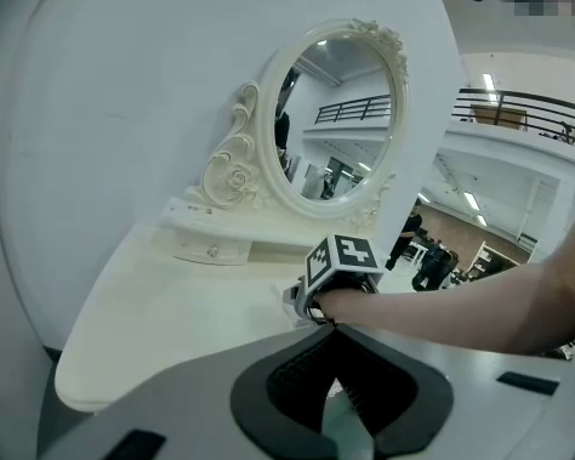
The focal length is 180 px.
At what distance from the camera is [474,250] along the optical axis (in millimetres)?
3196

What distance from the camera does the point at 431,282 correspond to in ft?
7.815

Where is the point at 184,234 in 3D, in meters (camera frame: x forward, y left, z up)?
(0.378, 0.216, -0.009)

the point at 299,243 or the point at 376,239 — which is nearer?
the point at 299,243

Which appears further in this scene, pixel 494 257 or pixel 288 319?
pixel 494 257

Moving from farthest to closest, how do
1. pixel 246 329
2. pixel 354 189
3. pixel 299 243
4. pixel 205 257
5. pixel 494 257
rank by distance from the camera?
pixel 494 257 > pixel 354 189 > pixel 299 243 > pixel 205 257 > pixel 246 329

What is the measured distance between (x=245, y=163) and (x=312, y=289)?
0.382m

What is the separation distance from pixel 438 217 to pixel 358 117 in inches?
131.91

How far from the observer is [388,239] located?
856 mm

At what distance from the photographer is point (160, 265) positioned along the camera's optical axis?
358 mm

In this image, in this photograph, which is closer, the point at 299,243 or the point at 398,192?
the point at 299,243

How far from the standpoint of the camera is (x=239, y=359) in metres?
0.070

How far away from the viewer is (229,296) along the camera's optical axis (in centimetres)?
34.5

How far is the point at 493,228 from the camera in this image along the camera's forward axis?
9.635 feet

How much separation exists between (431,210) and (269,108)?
521.0 centimetres

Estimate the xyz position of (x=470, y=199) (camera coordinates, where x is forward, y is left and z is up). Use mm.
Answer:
(2981, -4215, 797)

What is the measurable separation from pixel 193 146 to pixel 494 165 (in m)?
3.586

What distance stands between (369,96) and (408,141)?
4130 mm

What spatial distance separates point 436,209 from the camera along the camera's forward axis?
3843 millimetres

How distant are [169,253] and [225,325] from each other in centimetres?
23.1

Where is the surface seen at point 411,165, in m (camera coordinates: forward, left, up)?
(0.700, -0.559, 0.310)

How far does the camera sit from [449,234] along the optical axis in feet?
12.029

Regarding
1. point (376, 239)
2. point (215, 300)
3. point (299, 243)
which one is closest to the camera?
point (215, 300)
